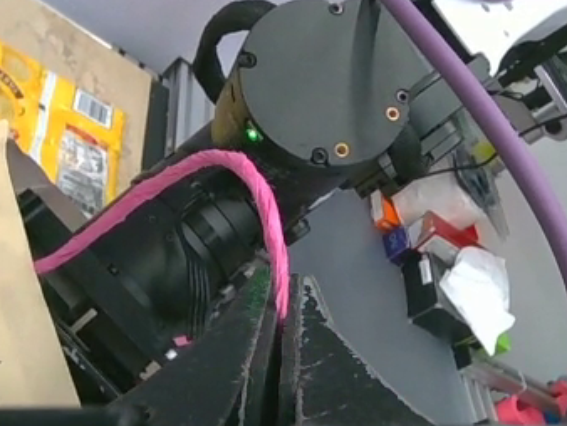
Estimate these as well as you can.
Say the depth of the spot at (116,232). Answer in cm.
Maybe 24.6 centimetres.
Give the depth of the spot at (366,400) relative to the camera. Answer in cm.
About 7.7 centimetres.
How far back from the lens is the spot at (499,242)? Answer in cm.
Somewhere near 106.6 centimetres.
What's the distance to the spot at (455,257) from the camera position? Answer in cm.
The depth is 98.7 centimetres.
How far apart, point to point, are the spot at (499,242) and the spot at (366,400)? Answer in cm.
My estimate is 104.8 centimetres.
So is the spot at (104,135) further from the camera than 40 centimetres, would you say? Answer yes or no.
yes
